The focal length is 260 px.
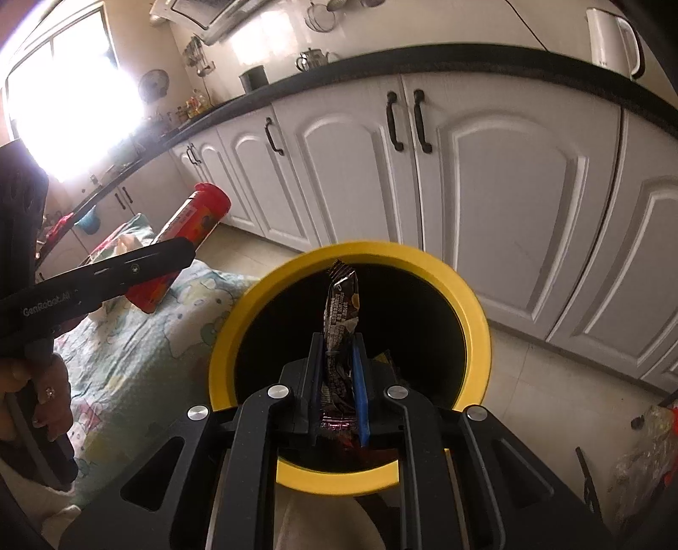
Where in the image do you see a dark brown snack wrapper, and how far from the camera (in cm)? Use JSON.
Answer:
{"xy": [341, 305], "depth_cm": 12.1}

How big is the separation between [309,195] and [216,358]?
0.630 metres

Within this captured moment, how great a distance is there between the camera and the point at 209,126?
0.831m

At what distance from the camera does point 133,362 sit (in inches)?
8.00

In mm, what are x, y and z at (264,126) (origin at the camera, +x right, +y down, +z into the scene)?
(-218, -456, 662)

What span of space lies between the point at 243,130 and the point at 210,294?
71.8 centimetres

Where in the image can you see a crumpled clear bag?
(648,444)

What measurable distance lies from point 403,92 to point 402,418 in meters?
0.497

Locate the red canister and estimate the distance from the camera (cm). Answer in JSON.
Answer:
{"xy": [199, 212], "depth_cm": 14.2}

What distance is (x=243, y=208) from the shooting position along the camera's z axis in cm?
115.3

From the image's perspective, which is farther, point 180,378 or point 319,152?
point 319,152

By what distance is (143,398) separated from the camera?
0.189 metres

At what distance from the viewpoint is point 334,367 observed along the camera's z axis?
11.0 cm

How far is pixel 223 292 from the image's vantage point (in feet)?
0.919

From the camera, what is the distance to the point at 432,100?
1.151 ft

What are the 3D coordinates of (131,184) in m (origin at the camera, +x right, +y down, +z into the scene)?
(-1.300, -0.592, 1.179)

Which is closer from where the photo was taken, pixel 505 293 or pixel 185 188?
pixel 505 293

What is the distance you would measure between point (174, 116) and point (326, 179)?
188.2 cm

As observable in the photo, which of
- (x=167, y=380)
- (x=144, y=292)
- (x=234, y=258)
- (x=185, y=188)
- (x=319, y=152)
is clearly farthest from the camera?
(x=185, y=188)

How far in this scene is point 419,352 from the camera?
340 millimetres
